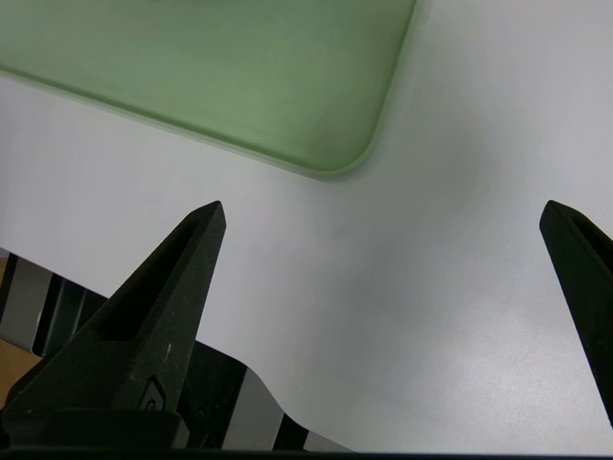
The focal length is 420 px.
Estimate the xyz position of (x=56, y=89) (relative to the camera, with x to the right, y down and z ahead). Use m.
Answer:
(-0.198, -0.112, 0.349)

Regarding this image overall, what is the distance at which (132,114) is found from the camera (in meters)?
0.32

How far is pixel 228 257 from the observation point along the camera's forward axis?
0.993ft

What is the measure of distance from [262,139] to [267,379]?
0.17 meters

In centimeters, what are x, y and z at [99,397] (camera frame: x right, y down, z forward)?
(-3.1, 2.5, 6.4)

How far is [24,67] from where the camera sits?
36.3cm

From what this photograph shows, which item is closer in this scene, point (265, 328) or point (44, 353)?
point (265, 328)

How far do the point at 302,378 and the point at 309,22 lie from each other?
0.24 metres

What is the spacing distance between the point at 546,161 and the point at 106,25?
1.090ft

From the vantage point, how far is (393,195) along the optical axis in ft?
0.86

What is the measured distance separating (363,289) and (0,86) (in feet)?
1.16

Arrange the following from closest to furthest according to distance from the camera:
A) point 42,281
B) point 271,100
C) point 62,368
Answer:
1. point 62,368
2. point 271,100
3. point 42,281

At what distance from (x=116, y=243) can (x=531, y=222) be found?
11.77 inches

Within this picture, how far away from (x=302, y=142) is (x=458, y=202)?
10.9 cm

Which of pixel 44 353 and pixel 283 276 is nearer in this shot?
pixel 283 276

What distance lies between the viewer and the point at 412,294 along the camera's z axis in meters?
0.26

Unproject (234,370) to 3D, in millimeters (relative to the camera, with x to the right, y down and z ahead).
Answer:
(-66, 131, 393)

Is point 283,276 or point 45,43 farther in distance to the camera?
point 45,43

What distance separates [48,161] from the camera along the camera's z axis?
359 mm

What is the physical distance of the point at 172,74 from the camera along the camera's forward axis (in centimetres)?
31.4

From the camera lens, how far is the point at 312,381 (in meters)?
0.28

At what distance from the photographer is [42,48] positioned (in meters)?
0.36

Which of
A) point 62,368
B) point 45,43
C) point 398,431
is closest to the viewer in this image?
point 62,368
